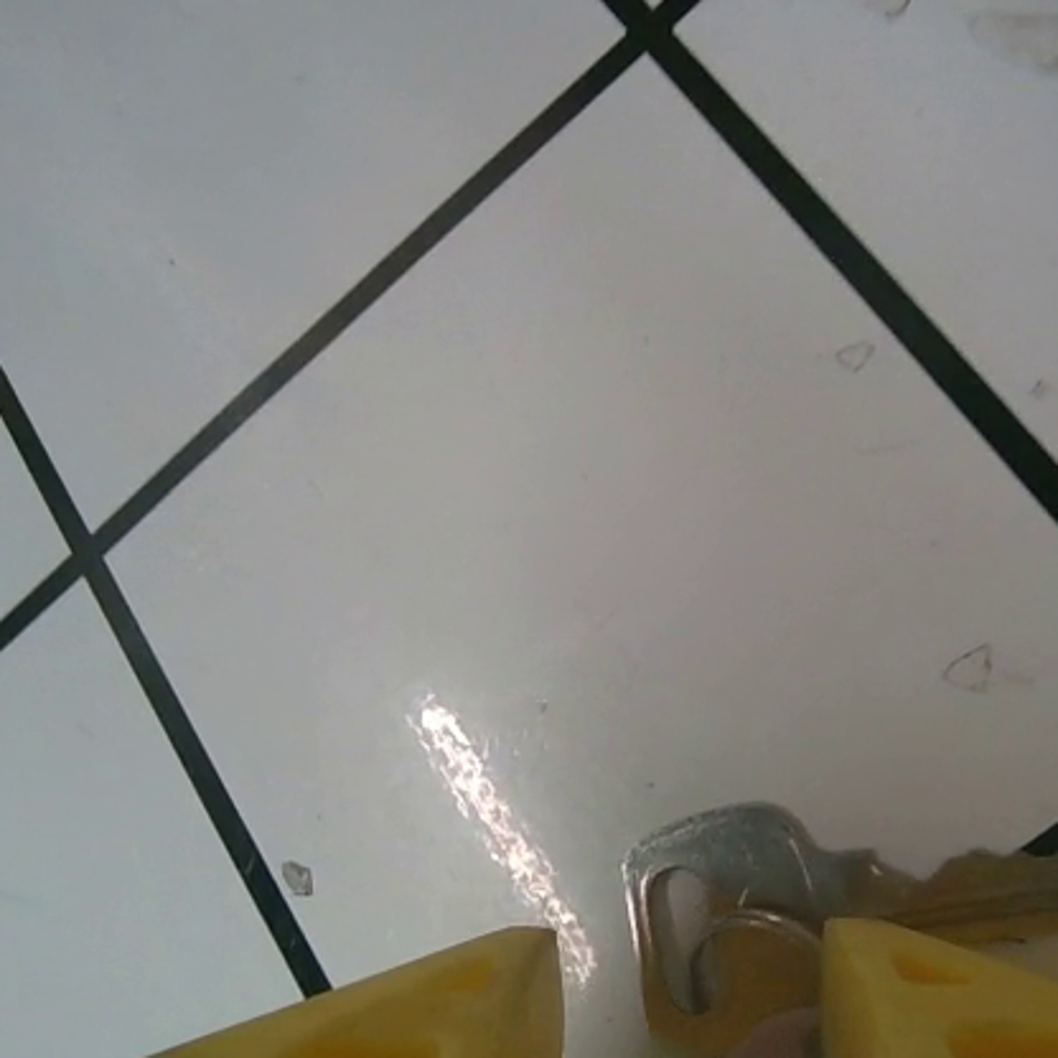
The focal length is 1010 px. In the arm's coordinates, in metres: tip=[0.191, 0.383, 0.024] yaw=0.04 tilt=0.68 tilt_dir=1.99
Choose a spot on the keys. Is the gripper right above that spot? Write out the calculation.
Keys: at (873, 896)
Going straight down, the gripper lands at: (723, 954)
Error right in the image ≈ 0.015 m
Error up in the image ≈ 0.006 m
Image right, in the arm's axes = (cos(yaw), sin(yaw)) = (cos(0.04), sin(0.04)) = (0.999, 0.040)
Image up, in the arm's axes = (-sin(yaw), cos(yaw)) = (-0.040, 0.999)
Move = error right × image right + error up × image up = 0.015 × (0.999, 0.040) + 0.006 × (-0.040, 0.999) = (0.015, 0.007) m
New position = tip + move = (0.191, 0.383) + (0.015, 0.007) = (0.206, 0.390) m
Distance to move = √(0.015² + 0.007²) = 0.017 m
Lined up (within 0.02 m)? 0.017 < 0.02, so yes
